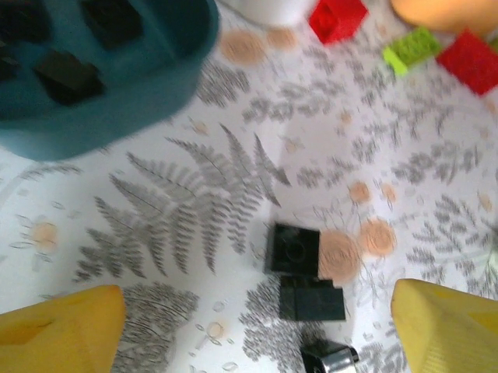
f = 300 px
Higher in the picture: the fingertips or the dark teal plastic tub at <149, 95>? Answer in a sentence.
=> In the picture, the dark teal plastic tub at <149, 95> appears higher than the fingertips.
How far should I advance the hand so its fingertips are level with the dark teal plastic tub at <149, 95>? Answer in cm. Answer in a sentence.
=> Along the tool axis, the dark teal plastic tub at <149, 95> sits beyond the tool tip by 10.8 cm.
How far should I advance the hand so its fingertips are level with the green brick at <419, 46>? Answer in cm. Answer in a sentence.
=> Along the tool axis, the green brick at <419, 46> sits beyond the tool tip by 26.8 cm.
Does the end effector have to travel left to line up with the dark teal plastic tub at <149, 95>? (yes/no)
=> Yes
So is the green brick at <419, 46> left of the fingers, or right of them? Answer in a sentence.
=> Horizontally, the green brick at <419, 46> is offset from the gripper to the right.
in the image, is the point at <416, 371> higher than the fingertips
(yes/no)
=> No.
